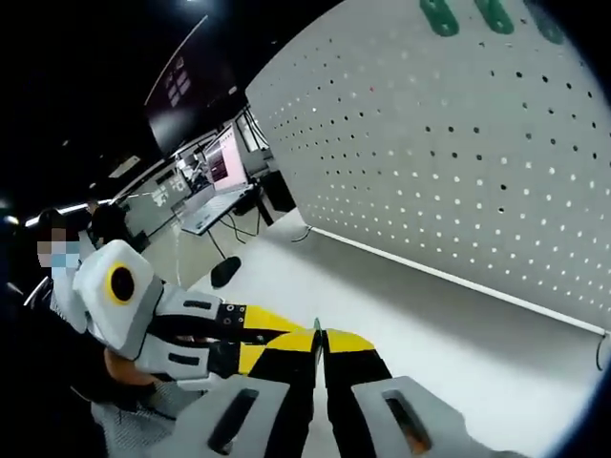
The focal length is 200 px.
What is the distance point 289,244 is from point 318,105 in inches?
12.96

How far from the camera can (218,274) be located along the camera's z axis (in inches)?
17.59

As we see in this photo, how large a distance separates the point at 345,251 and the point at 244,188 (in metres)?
0.470

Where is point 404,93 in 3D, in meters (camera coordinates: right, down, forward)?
(0.084, -0.136, 0.147)

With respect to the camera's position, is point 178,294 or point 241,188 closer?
point 178,294

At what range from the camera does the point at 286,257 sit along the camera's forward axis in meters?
0.448

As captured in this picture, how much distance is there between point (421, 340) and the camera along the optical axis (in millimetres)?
194

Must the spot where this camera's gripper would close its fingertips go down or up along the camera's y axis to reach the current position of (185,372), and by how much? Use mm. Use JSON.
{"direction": "down", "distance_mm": 33}

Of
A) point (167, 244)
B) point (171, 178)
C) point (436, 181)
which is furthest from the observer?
point (171, 178)

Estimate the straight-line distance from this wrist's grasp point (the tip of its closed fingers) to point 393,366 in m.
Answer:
0.134

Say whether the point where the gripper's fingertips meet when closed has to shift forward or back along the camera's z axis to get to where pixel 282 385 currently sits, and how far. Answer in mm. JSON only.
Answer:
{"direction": "back", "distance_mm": 75}

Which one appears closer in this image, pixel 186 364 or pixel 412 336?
pixel 186 364

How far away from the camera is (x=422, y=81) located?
12.5 centimetres

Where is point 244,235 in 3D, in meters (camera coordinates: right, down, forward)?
(-1.069, 0.018, 2.842)

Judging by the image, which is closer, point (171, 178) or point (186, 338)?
point (186, 338)

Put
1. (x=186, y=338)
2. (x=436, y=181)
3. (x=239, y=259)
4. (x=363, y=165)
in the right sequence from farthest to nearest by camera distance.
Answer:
(x=239, y=259) > (x=363, y=165) > (x=436, y=181) > (x=186, y=338)

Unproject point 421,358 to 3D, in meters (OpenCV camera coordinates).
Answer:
(0.118, 0.141, 0.175)

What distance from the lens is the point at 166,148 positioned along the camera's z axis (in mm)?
662

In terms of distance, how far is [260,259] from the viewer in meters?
0.481

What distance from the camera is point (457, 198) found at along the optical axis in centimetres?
17.4

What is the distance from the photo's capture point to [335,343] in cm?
8.6

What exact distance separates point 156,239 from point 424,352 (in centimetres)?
650.9

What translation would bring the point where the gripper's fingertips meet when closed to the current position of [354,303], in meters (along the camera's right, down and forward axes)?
(0.043, 0.048, 0.154)

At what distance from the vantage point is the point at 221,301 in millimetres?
135

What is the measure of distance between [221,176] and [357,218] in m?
0.689

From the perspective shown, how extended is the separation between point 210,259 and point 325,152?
2.754 m

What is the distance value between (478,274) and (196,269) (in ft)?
9.814
